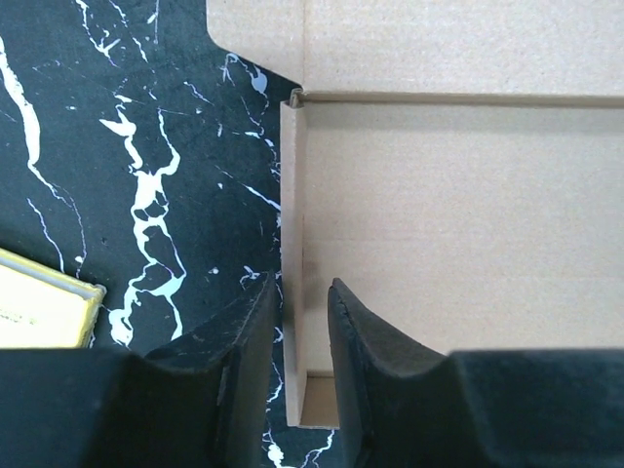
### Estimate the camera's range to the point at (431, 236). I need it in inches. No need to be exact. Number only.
6

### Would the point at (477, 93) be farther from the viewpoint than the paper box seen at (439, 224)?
No.

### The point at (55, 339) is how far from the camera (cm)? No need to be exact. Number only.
17

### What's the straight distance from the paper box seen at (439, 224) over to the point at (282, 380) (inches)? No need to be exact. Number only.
4

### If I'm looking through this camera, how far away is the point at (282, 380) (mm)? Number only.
194

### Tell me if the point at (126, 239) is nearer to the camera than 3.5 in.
No.

